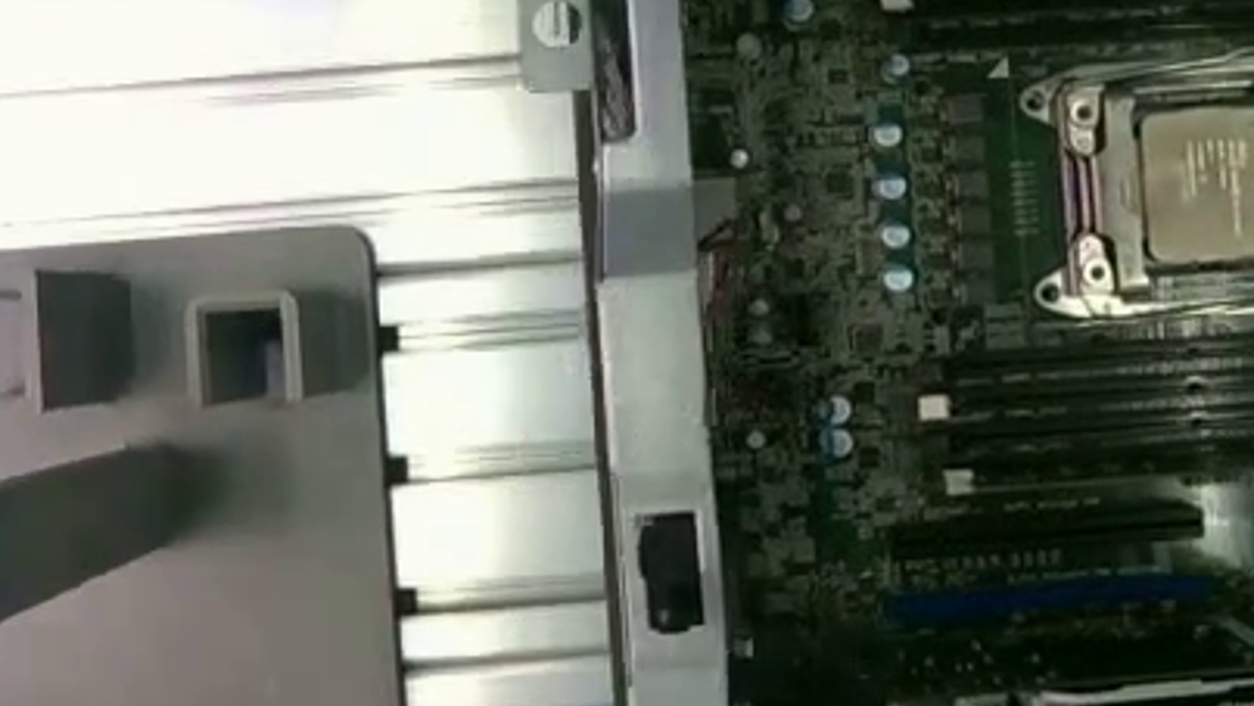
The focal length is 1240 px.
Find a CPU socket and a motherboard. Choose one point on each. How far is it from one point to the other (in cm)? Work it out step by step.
CPU socket: pixel (1202, 166), depth ≈ 35.3 cm
Motherboard: pixel (1196, 303), depth ≈ 35.5 cm
Gap across the image ≈ 3.9 cm
Depth gap = 35.5 − 35.3 = 0.2 cm
Straight-line distance = √(gap across the image² + depth gap²) = √(3.9² + 0.2²) = 3.9 cm
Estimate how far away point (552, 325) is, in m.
0.37
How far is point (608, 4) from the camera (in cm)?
22.3
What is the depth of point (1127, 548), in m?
0.35
